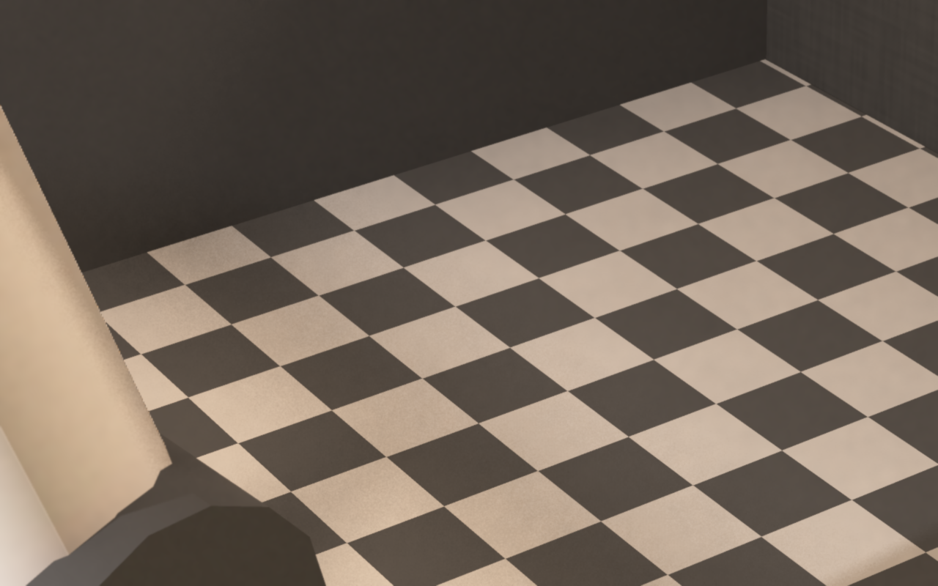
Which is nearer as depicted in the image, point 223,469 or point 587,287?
point 223,469

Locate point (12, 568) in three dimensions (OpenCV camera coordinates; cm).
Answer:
(-12.8, 7.7, 80.3)

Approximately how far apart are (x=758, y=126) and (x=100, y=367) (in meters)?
0.804

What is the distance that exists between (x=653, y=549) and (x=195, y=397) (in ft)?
0.799

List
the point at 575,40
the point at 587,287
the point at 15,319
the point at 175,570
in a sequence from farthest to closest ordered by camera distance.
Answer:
the point at 575,40 > the point at 587,287 > the point at 175,570 > the point at 15,319

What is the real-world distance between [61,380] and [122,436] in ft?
0.109

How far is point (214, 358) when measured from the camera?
1.347 m

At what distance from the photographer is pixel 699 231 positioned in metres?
1.441

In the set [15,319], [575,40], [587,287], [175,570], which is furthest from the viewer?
[575,40]

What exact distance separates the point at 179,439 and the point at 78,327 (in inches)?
20.02

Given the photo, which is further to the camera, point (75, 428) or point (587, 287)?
point (587, 287)

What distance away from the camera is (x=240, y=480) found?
1253 millimetres

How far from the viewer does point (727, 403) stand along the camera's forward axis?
1.296m

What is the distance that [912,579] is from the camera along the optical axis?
46.09 inches

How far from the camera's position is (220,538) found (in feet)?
2.671

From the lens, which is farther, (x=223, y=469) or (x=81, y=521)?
(x=223, y=469)

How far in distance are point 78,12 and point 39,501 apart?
0.611 metres

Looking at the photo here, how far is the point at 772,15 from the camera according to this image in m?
1.602

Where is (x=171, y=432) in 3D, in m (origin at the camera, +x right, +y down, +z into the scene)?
(-0.134, 0.063, 1.290)

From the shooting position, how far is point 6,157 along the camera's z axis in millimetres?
748

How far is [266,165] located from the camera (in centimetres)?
146.0

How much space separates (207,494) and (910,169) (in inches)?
29.61

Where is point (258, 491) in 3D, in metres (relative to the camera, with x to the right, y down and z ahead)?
(-0.092, 0.087, 1.245)
